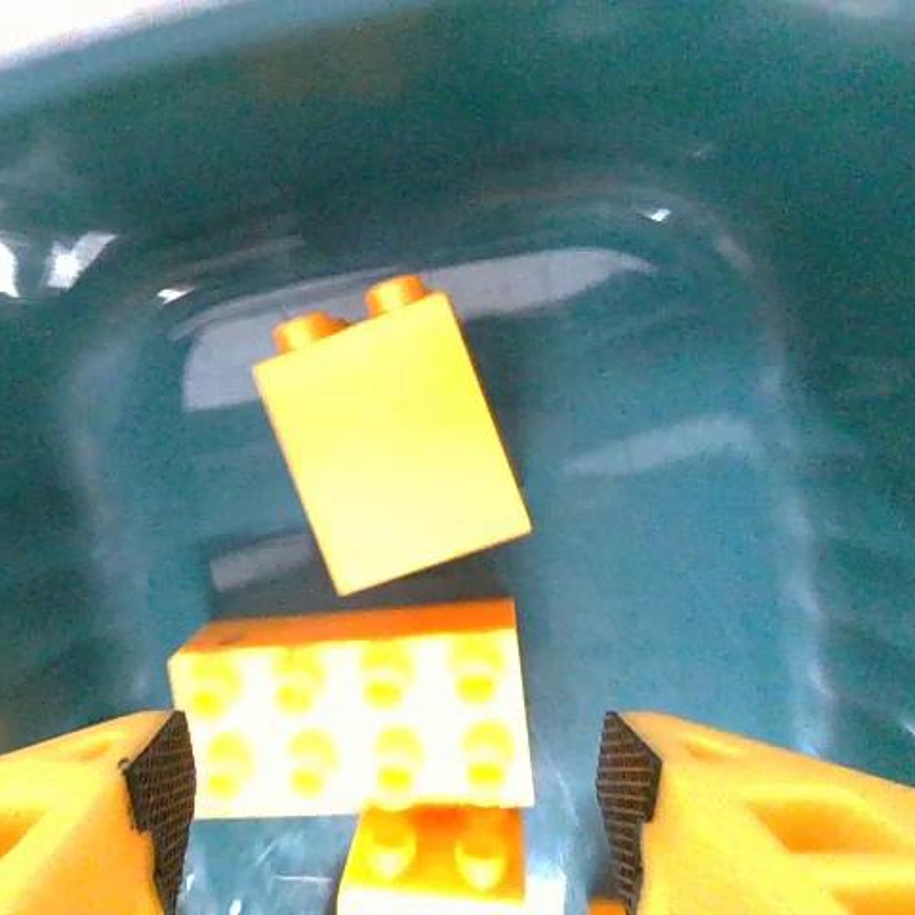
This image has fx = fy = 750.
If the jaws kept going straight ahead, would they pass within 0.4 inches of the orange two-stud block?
No
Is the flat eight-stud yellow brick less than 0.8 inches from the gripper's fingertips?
No
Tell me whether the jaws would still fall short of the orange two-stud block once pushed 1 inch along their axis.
Yes
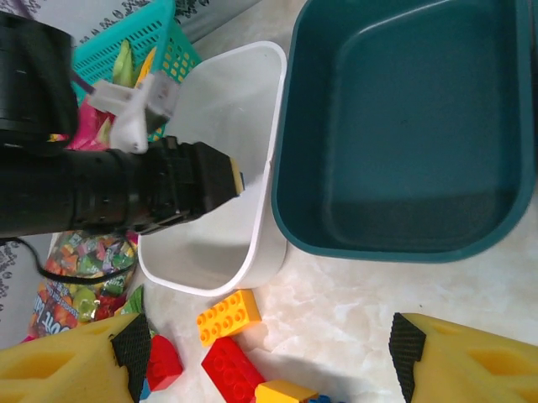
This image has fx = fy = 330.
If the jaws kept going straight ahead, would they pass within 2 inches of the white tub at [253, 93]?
Yes
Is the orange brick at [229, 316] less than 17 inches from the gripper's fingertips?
Yes
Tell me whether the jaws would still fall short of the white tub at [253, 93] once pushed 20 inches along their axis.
No
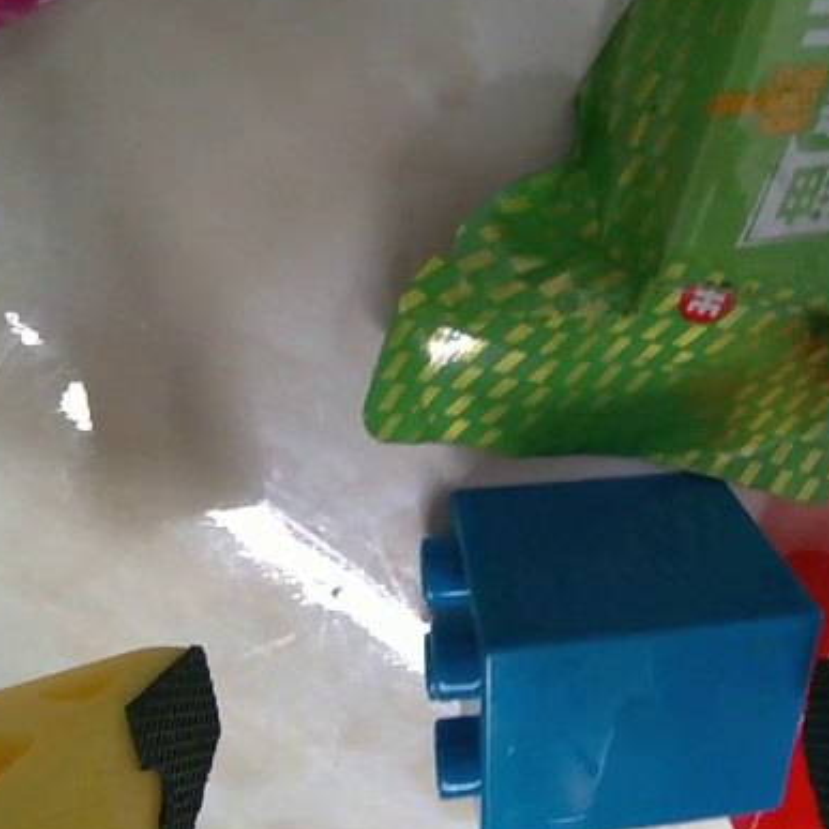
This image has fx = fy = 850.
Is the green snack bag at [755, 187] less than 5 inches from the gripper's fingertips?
Yes
